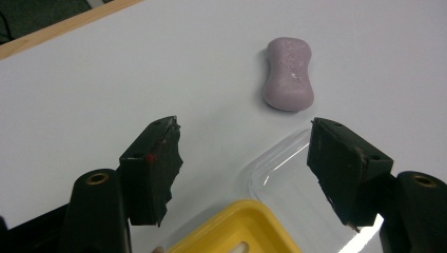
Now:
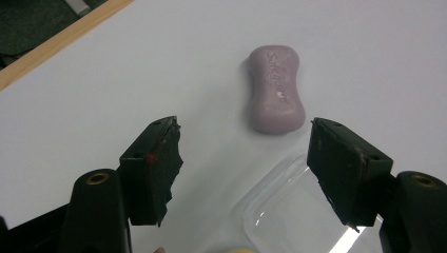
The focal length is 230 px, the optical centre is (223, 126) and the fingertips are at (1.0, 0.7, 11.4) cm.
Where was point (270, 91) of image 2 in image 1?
[285, 71]
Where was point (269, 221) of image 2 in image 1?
[276, 183]
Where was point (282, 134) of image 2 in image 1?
[292, 112]
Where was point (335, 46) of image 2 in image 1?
[343, 49]
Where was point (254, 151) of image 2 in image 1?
[265, 124]
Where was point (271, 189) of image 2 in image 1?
[278, 158]
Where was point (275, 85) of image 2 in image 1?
[290, 68]
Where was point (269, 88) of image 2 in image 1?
[284, 69]
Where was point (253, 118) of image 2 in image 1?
[268, 93]
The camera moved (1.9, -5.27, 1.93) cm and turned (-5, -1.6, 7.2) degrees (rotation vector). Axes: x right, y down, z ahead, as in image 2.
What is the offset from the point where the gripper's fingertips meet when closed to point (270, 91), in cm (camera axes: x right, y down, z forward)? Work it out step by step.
In image 1: (285, 71)
Lens distortion: small
Corrected for the turn = (285, 71) rotated by (5, 1.6, -7.2) degrees = (285, 41)
Parallax in y = 41 - 91 = -50 px
Pixels from centre = 41 - 126 = -85 px
Depth = (focal length × move down - pixels from centre × move ahead) / parallax = (230 × (-5.27) - (-85) × 1.93) / (-50) = (-1212.1 - (-164.05)) / (-50) = -1048.05 / (-50) = 21.0 cm
Right of the camera = (x - centre x) × depth / focal length = (270 - 223) × 21.0 / 230 = 4.3 cm
Down from the camera = (y - centre y) × depth / focal length = (91 - 126) × 21.0 / 230 = -3.2 cm
Offset = (right, down, depth) - fingertips = (4.3, -3.2, 21.0) - (1.0, 0.7, 11.4) = (3.3, -3.9, 9.6) cm
Is that point where the fingertips would close? no
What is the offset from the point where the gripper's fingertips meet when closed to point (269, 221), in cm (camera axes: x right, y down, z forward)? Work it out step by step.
In image 1: (276, 183)
Lens distortion: small
Corrected for the turn = (276, 183) rotated by (5, 1.6, -7.2) degrees = (287, 155)
Parallax in y = 155 - 221 = -66 px
Pixels from centre = 155 - 126 = 29 px
Depth = (focal length × move down - pixels from centre × move ahead) / parallax = (230 × (-5.27) - 29 × 1.93) / (-66) = (-1212.1 - 55.97) / (-66) = -1268.07 / (-66) = 19.2 cm
Right of the camera = (x - centre x) × depth / focal length = (269 - 223) × 19.2 / 230 = 3.8 cm
Down from the camera = (y - centre y) × depth / focal length = (221 - 126) × 19.2 / 230 = 7.9 cm
Offset = (right, down, depth) - fingertips = (3.8, 7.9, 19.2) - (1.0, 0.7, 11.4) = (2.8, 7.2, 7.8) cm
Is that point where the fingertips would close? no
